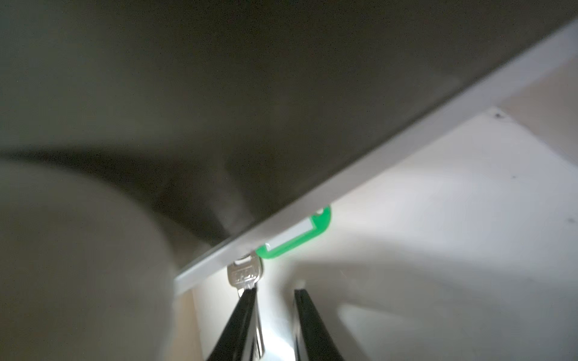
Measured along the approach axis, the fingertips are short of the silver key at 243,271 by 2.6 centimetres.
For alignment with the silver key at 243,271, the direction of travel is left.
